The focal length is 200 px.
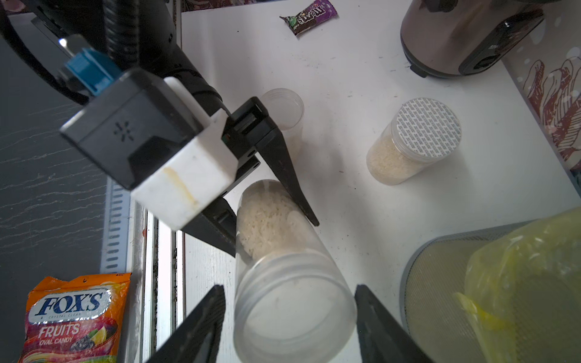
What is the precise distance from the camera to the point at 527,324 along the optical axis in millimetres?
141

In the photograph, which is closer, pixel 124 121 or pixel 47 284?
pixel 124 121

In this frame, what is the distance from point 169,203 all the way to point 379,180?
1.171 feet

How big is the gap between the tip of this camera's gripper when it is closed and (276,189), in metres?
0.09

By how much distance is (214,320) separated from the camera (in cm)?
8.3

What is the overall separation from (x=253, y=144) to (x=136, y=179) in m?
0.08

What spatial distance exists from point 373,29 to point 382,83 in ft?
0.47

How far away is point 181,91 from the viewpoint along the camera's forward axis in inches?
3.48

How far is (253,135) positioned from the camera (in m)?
0.14

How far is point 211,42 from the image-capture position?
18.21 inches

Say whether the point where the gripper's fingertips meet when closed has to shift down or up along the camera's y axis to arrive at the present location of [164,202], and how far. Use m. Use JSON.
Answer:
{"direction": "up", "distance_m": 0.043}

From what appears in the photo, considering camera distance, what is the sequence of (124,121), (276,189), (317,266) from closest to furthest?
(124,121) < (317,266) < (276,189)

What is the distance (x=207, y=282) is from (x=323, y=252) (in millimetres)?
295

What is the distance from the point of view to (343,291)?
0.09 meters

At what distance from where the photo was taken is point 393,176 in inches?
13.30

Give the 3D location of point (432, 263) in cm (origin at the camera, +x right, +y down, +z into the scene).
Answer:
(19.2, 10.5, 27.1)

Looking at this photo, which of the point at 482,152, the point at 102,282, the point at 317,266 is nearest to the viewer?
the point at 317,266

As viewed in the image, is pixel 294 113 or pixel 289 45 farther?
pixel 289 45

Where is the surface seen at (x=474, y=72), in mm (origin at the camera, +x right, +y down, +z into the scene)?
(351, -189, 384)

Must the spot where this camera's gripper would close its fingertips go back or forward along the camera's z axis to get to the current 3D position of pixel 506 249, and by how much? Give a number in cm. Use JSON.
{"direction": "forward", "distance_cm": 7.4}

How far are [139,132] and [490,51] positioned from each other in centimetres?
51.1

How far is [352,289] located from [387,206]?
0.14m

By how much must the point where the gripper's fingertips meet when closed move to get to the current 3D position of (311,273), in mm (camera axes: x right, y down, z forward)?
(9, -15, -12)

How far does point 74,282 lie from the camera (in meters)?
0.30

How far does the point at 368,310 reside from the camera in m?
0.08

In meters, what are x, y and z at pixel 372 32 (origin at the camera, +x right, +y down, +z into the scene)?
(0.195, -0.320, 0.475)
